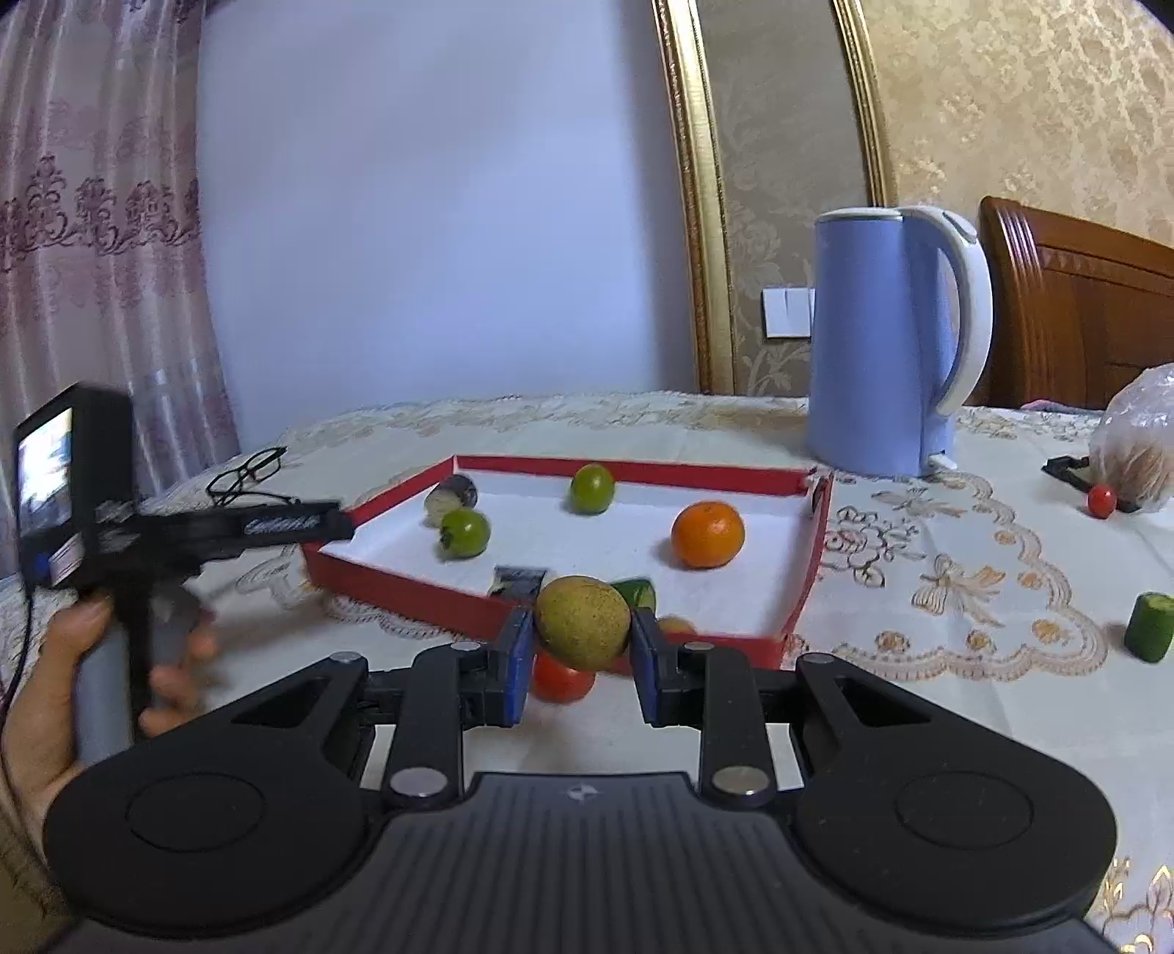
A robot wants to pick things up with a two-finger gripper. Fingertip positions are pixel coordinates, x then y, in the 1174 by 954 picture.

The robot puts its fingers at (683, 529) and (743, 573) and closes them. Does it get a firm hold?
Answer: Yes

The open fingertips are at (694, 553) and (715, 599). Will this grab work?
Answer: No

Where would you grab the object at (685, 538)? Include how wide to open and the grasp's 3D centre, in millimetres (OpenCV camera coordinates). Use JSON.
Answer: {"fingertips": [[657, 556], [759, 547]], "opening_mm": 63, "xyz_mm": [78, 38, 327]}

